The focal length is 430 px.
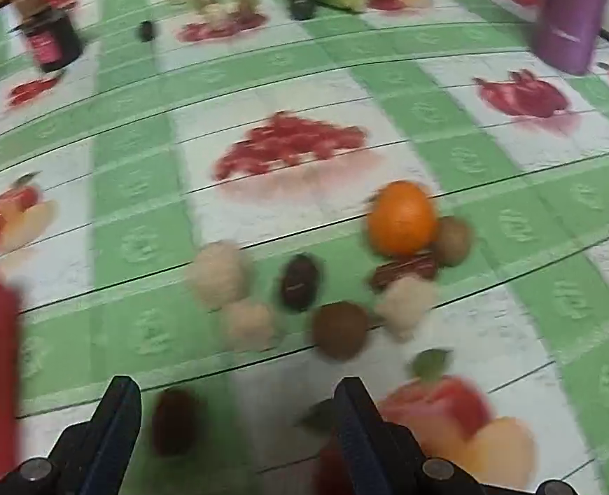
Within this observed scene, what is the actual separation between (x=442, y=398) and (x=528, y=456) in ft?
0.152

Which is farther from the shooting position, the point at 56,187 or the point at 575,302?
the point at 56,187

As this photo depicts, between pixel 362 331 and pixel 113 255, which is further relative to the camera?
pixel 113 255

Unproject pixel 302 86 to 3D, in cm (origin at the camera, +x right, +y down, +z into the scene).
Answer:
(0.1, -11.5, 29.6)

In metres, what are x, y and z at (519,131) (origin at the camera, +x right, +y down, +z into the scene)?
(0.149, -0.079, 0.263)

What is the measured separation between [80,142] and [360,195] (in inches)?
7.92

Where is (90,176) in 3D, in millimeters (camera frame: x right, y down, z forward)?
(-136, -47, 251)

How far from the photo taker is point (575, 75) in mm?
318

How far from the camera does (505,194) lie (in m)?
0.227

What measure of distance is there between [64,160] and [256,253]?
16.7cm

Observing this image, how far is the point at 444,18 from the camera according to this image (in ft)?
1.241

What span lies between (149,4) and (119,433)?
51.3 centimetres

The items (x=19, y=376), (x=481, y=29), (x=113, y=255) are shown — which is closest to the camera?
(x=19, y=376)

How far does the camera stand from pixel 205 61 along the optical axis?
1.087 ft

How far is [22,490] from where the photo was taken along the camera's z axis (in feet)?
0.189

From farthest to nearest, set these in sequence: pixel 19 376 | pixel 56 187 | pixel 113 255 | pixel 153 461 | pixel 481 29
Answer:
pixel 481 29 → pixel 56 187 → pixel 113 255 → pixel 19 376 → pixel 153 461

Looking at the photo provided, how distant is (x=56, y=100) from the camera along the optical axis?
32.2 centimetres

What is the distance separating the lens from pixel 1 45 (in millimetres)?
422

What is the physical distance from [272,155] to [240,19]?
22.2 cm

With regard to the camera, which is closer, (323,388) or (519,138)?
(323,388)

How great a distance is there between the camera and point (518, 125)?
0.876 ft

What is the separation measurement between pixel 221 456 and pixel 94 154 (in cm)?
21.7

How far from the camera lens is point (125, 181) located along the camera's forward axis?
0.244 m
